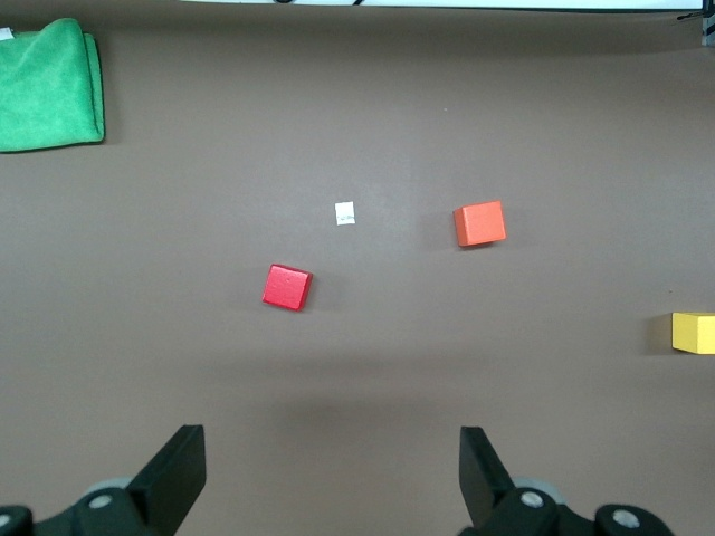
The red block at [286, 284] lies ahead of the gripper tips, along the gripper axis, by 379 millimeters.
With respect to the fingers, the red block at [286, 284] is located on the left.
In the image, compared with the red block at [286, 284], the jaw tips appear lower.
